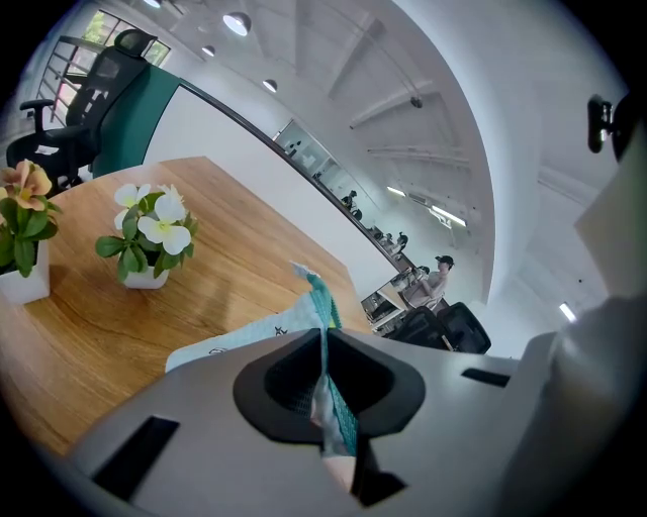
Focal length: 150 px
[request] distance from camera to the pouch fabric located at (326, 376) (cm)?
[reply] 9 centimetres
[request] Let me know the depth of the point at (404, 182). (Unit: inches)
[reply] 186 inches
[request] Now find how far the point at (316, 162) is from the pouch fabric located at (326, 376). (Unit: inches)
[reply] 250 inches
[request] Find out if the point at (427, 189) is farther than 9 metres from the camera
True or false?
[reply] False
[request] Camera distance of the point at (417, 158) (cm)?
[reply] 326 centimetres
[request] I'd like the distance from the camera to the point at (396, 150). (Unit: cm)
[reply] 377 centimetres
